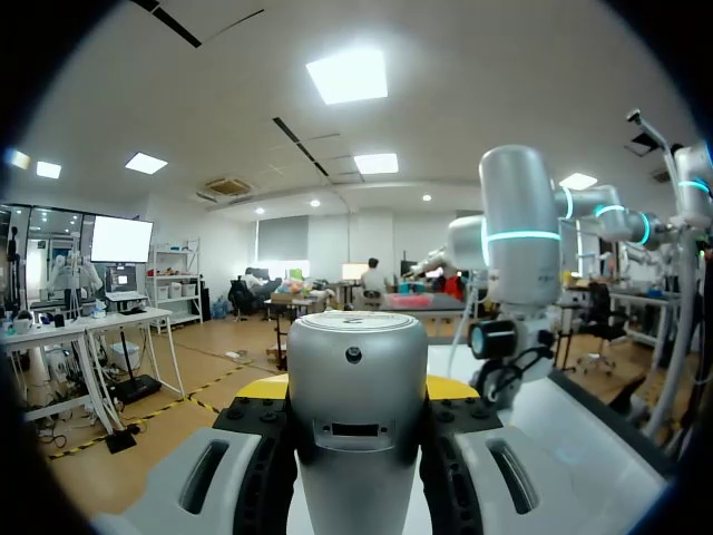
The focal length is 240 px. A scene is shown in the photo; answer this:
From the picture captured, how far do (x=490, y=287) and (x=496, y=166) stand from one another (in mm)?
142

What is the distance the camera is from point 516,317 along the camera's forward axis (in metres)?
0.222

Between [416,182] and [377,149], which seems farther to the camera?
[416,182]

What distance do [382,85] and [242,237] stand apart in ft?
16.700

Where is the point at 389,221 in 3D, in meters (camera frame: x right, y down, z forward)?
(0.584, -1.179, 4.979)

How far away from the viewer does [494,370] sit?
23.2cm

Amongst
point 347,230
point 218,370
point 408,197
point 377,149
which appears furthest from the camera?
point 347,230

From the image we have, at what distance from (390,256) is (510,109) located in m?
3.732

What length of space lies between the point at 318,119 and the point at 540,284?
260.4 centimetres

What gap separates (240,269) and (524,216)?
239.03 inches

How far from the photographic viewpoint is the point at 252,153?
2.581 meters

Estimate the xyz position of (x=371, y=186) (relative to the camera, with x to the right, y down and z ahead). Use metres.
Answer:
(0.163, -1.577, 3.963)

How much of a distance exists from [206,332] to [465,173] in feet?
16.749

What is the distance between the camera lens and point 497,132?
2074 mm

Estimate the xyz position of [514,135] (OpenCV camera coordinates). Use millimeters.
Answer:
(1841, -1705, 2041)

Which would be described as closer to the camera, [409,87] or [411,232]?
[409,87]

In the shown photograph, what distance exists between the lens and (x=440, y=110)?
1.895m

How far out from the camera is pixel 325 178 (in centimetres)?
380.7

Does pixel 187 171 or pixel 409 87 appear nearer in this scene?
pixel 409 87

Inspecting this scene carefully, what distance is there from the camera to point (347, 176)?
3782 millimetres

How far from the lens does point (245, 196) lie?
4236mm

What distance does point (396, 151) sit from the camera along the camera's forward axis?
2.862m

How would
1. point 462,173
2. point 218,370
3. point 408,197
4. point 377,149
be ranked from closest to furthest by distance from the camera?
point 218,370 < point 377,149 < point 462,173 < point 408,197
